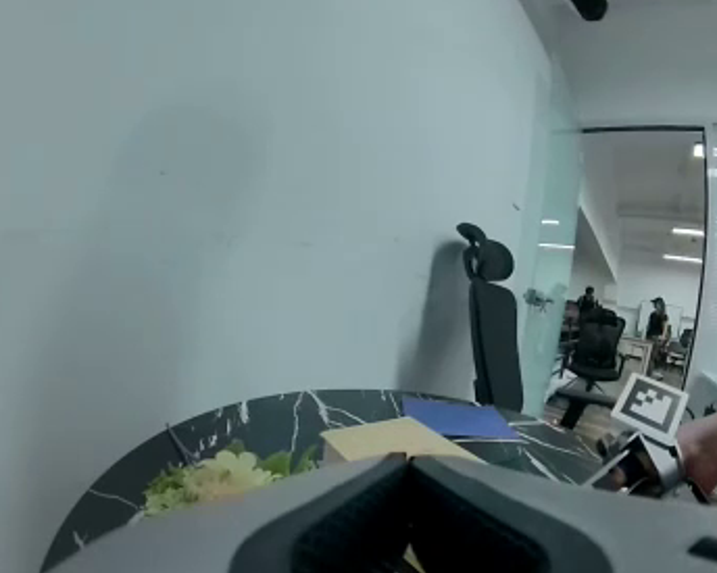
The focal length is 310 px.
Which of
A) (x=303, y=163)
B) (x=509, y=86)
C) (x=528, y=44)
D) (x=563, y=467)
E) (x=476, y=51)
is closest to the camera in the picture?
(x=563, y=467)

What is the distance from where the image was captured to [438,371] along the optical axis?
1.047m

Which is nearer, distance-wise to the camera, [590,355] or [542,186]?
[542,186]

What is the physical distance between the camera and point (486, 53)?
102.7 centimetres

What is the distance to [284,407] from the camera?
535mm

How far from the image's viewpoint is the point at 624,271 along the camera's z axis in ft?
11.497

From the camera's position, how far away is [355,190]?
28.63 inches

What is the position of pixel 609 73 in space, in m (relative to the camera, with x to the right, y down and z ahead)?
(1.777, -1.641, 1.646)

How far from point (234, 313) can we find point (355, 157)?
17.10 inches

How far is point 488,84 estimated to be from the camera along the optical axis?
1.053 metres

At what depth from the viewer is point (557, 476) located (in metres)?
0.365

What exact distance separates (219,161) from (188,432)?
1.427 ft

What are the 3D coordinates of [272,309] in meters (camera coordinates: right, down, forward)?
(-0.172, 0.044, 0.625)

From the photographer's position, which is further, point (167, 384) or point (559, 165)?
point (559, 165)

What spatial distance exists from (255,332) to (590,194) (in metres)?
3.790

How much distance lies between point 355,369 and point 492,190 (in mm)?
882

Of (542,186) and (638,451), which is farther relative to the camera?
(542,186)

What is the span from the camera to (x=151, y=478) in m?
0.292

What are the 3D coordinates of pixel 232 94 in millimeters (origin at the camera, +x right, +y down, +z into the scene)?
(-233, -342, 516)

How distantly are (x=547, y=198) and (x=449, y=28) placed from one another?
0.901 m

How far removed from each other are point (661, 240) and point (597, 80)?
9.441 feet

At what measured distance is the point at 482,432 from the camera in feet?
1.663

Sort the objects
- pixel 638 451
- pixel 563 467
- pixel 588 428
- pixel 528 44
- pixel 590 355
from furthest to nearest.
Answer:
1. pixel 590 355
2. pixel 588 428
3. pixel 528 44
4. pixel 563 467
5. pixel 638 451
